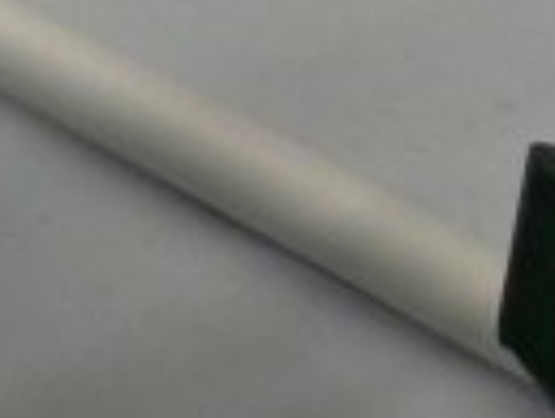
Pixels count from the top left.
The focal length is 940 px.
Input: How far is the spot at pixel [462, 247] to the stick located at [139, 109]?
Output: The distance is about 4.7 cm.
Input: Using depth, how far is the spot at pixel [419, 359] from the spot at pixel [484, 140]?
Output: ~3.5 cm
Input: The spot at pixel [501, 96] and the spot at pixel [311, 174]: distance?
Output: approx 3.6 cm
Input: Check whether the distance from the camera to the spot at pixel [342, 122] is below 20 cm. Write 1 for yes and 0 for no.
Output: 1
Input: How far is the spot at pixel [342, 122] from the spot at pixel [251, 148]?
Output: approx 1.9 cm
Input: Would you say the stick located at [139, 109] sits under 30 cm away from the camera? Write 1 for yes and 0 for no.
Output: 1
